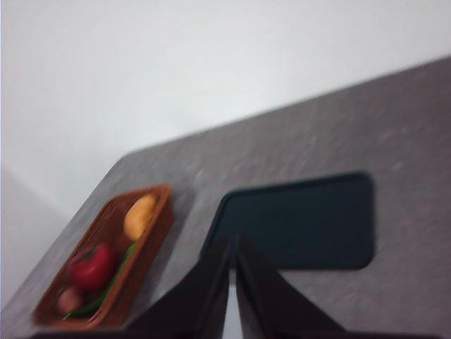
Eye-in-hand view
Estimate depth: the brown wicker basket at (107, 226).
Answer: It's roughly 68.5 cm from the lens.
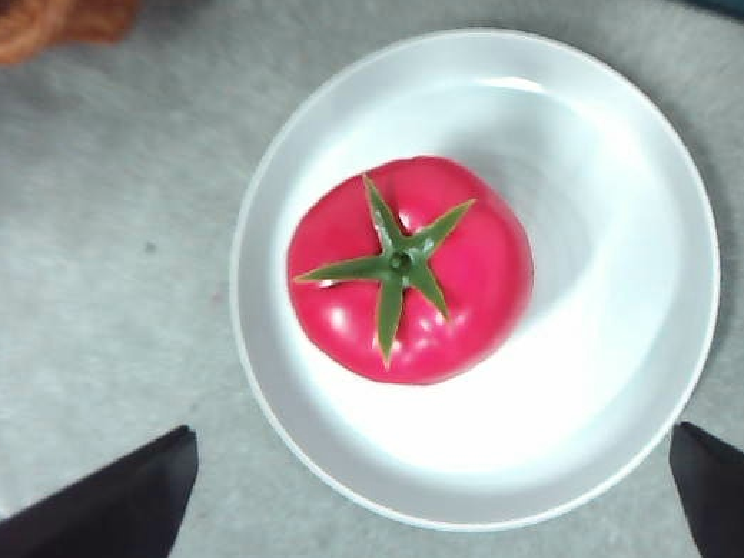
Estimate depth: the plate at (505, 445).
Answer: It's roughly 24.5 cm from the lens.
